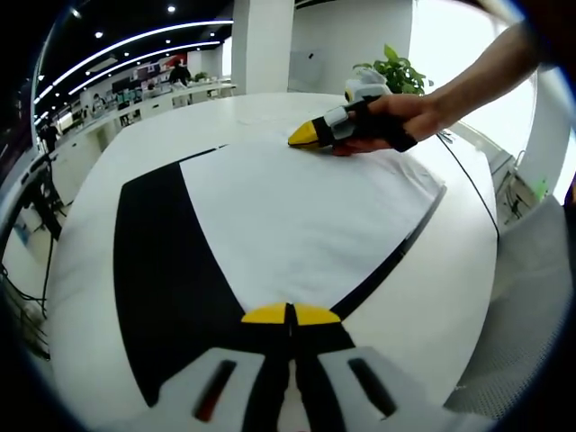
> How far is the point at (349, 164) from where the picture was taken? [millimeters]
264
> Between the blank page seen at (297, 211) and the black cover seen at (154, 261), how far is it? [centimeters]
14.7
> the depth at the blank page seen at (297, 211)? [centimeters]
18.9
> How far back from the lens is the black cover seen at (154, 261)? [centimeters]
13.5
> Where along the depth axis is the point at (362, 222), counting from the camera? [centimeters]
18.0
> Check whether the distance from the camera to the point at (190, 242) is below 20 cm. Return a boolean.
true
